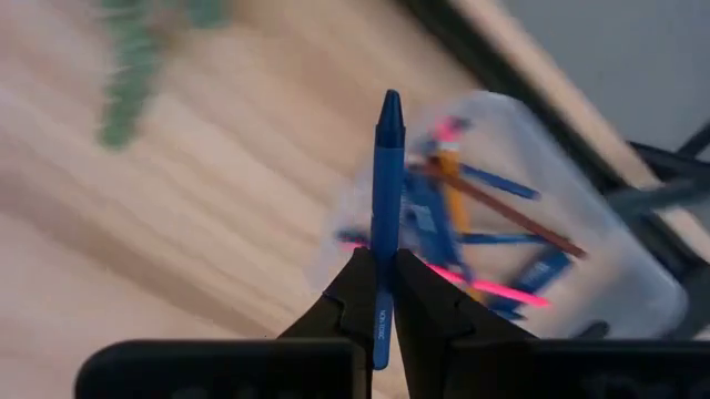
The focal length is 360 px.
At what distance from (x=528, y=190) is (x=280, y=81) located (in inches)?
7.57

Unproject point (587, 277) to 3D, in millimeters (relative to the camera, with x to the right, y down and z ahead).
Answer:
(198, 64, 300)

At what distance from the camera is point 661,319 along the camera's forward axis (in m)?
0.307

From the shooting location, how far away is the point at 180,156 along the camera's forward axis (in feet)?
0.810

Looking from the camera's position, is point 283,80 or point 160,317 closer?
point 283,80

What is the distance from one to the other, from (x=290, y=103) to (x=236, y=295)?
157 millimetres

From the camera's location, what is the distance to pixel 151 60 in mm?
221

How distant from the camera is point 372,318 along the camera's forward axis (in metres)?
0.066

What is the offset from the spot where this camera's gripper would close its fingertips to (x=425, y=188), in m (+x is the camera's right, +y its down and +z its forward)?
(0.041, -0.027, 0.144)

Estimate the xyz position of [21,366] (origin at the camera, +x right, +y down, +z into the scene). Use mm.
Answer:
(-277, 139, 300)

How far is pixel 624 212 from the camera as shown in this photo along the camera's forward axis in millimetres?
246

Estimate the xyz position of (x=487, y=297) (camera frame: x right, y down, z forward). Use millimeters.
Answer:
(111, 79, 292)

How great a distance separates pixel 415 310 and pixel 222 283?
238 millimetres

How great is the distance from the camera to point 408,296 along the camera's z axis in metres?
0.083

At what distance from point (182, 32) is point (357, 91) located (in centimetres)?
11.4

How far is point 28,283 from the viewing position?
274 millimetres

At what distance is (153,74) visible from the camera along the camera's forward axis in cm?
22.5

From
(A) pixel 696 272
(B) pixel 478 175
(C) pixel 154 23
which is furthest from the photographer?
(A) pixel 696 272

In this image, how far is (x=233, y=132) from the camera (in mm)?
243

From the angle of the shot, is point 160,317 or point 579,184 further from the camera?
point 160,317

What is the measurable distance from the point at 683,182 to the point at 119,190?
0.390m

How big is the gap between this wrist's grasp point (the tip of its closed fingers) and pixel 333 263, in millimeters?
178

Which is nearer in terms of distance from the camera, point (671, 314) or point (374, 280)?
point (374, 280)

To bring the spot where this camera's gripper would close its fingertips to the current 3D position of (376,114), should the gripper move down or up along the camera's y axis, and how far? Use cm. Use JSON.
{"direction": "up", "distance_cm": 7.7}

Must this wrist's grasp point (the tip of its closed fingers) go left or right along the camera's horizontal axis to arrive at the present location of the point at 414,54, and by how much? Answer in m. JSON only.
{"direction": "right", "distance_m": 0.030}

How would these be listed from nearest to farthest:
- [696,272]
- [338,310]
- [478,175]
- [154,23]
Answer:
1. [338,310]
2. [154,23]
3. [478,175]
4. [696,272]

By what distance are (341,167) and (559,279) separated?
20.7 cm
